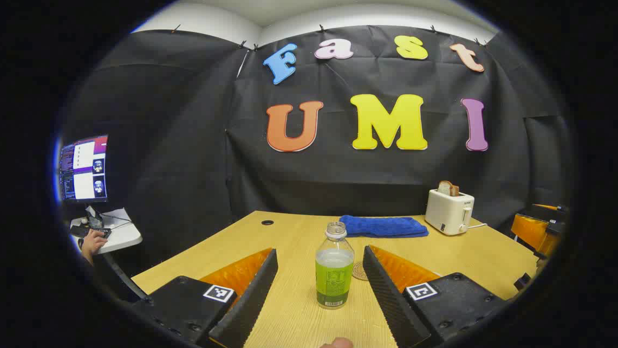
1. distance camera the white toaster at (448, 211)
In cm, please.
43.8 centimeters
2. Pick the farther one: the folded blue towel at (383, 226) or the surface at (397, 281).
the folded blue towel at (383, 226)
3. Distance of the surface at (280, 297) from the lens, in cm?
25.2 centimeters
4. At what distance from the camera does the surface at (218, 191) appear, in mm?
814 millimeters
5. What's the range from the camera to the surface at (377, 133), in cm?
66.7 centimeters
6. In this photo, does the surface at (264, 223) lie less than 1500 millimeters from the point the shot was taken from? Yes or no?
yes
